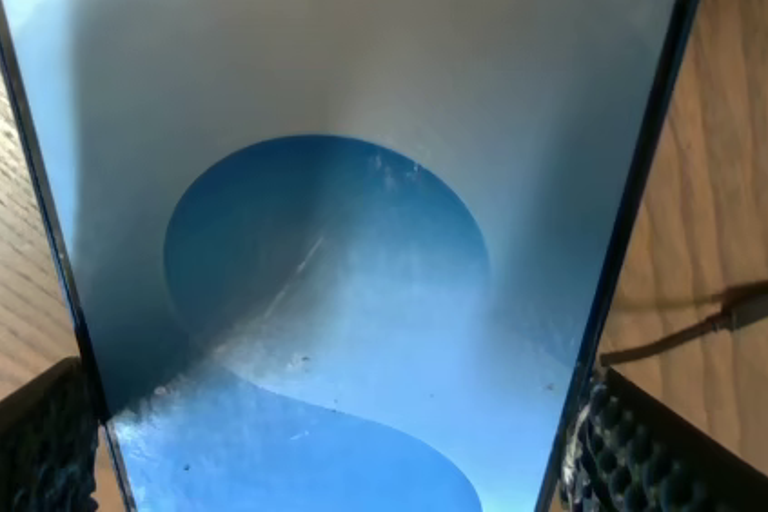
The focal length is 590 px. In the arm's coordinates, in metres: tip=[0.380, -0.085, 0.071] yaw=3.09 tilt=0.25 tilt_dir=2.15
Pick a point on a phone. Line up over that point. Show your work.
Phone: at (340, 60)
Spot straight below the gripper: (332, 394)
Gap right in the image ≈ 0.001 m
Gap up in the image ≈ 0.057 m
Image right, in the arm's axes = (cos(yaw), sin(yaw)) = (cos(3.09), sin(3.09)) = (-0.999, 0.052)
Image up, in the arm's axes = (-sin(yaw), cos(yaw)) = (-0.052, -0.999)
Move = gap right * image right + gap up * image up = 0.001 * (-0.999, 0.052) + 0.057 * (-0.052, -0.999) = (-0.004, -0.057) m
New position = tip + move = (0.380, -0.085) + (-0.004, -0.057) = (0.376, -0.142) m
Distance to move = sqrt((-0.004)^2 + (-0.057)^2) = 0.057 m
Lined up before moving (within 0.02 m)? 0.057 >= 0.02, so no
